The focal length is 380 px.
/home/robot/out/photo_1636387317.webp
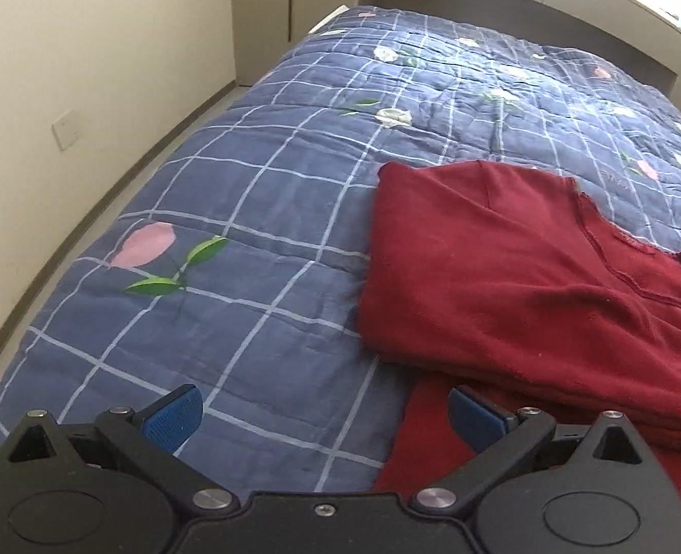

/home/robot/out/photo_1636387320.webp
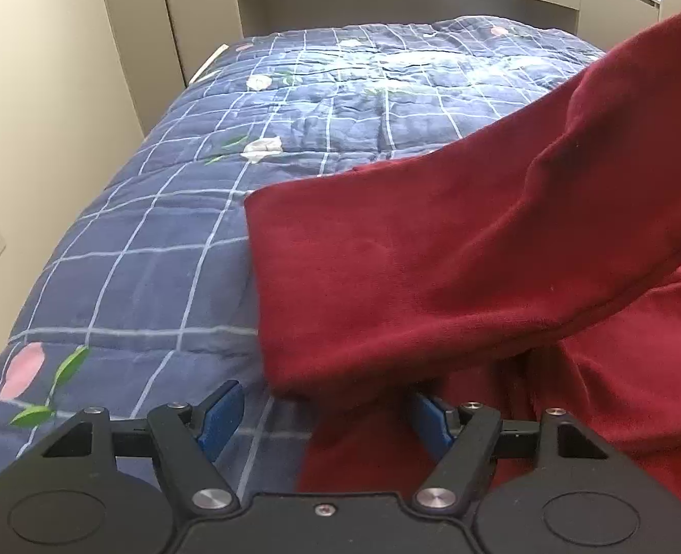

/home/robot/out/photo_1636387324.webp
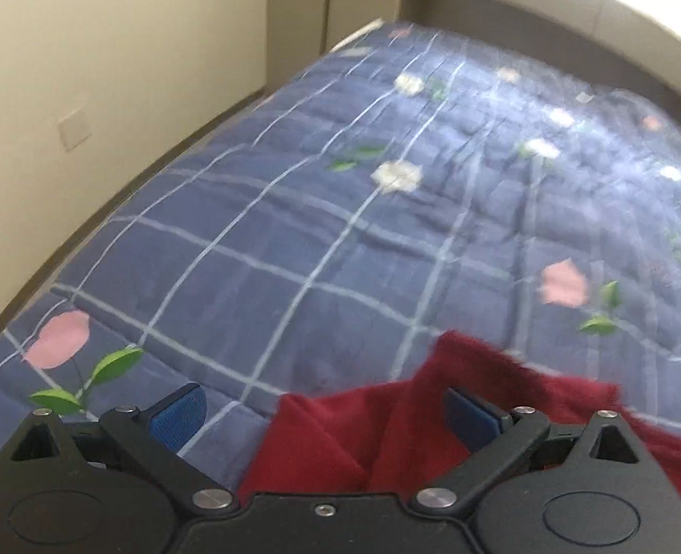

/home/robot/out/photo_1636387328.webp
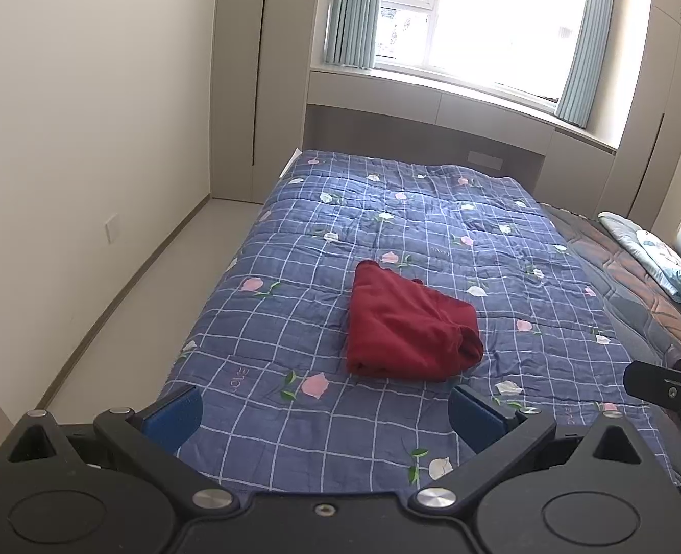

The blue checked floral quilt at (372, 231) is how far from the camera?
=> 105.7 centimeters.
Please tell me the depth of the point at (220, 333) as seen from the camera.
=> 66.5 centimeters.
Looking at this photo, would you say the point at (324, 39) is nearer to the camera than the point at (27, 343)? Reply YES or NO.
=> NO.
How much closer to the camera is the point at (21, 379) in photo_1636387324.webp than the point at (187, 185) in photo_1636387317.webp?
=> 12.5 centimeters.
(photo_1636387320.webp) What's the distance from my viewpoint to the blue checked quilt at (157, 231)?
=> 26.8 centimeters.
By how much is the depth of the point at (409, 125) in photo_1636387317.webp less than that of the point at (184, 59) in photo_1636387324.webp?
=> 67.5 centimeters.
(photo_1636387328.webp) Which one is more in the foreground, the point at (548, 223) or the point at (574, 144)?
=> The point at (548, 223).
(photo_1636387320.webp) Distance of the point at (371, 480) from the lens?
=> 13.8 centimeters.
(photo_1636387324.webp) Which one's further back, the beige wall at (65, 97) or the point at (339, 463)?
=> The beige wall at (65, 97).
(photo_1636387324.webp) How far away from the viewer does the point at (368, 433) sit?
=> 15.9 centimeters.
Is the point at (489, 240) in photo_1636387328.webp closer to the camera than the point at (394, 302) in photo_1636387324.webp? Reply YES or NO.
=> NO.
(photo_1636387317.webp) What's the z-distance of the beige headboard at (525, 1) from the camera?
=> 111.8 centimeters.
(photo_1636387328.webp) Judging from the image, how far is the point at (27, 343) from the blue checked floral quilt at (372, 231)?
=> 111.3 centimeters.
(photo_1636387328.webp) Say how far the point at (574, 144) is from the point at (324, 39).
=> 157.5 centimeters.
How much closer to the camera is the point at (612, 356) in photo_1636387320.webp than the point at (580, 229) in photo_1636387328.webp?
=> 128.5 centimeters.
